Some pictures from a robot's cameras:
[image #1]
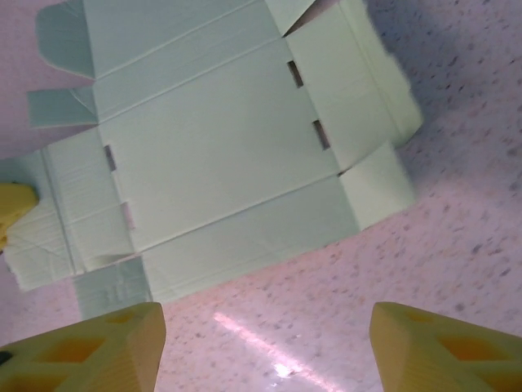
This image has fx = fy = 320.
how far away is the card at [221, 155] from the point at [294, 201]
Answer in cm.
5.8
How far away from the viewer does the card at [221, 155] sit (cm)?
21.4
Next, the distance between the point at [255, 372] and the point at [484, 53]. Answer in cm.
24.1
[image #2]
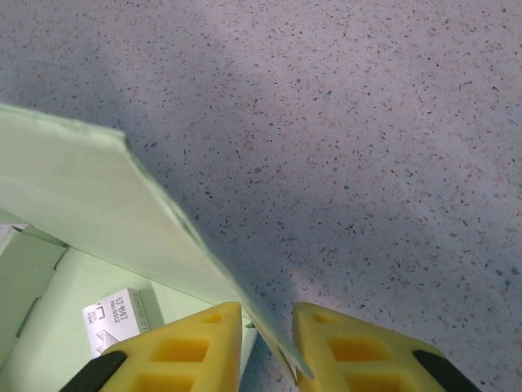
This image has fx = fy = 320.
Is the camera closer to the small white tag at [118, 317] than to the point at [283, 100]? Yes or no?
Yes
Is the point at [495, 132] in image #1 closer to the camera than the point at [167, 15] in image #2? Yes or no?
Yes
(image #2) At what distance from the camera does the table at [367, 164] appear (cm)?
22.3
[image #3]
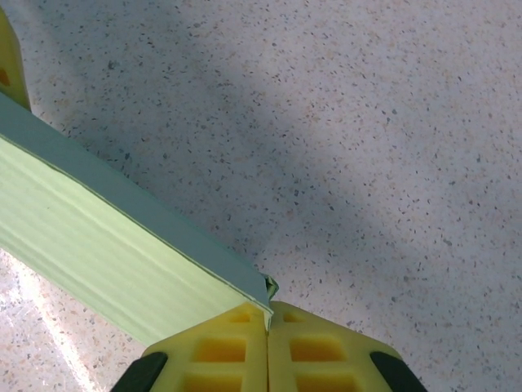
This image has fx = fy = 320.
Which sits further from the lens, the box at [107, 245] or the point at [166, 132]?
point at [166, 132]
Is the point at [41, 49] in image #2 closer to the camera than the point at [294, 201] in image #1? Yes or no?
No
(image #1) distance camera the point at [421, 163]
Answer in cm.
18.1
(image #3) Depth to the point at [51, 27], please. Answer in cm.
23.8
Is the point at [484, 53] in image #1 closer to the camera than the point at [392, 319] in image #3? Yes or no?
Yes
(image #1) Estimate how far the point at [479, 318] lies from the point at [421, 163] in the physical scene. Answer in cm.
8.6
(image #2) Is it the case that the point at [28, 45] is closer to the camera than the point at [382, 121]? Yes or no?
No
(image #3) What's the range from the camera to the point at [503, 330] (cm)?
23.1
